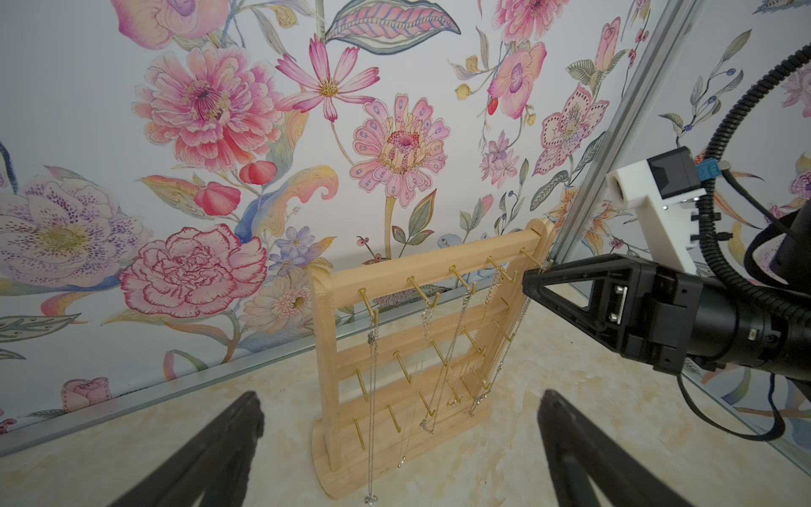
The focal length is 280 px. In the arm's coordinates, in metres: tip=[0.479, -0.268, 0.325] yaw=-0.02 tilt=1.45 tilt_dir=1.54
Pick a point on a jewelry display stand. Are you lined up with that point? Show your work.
Jewelry display stand: pixel (353, 286)
Spot straight below the gripper: below the picture
Error right in the picture ≈ -0.030 m
Error up in the picture ≈ 0.100 m
Picture right, in the arm's axes = (cos(yaw), sin(yaw)) = (cos(-0.02), sin(-0.02)) = (1.000, -0.020)
Picture up, in the arm's axes = (-sin(yaw), cos(yaw)) = (0.020, 1.000)
Move = error right × picture right + error up × picture up = -0.030 × (1.000, -0.020) + 0.100 × (0.020, 1.000) = (-0.028, 0.101) m
Target = tip + move = (0.479, -0.268) + (-0.028, 0.101) = (0.451, -0.167) m
Distance to move = √((-0.028)² + 0.101²) = 0.105 m
Lined up (within 0.02 m)? 0.105 ≥ 0.02, so no
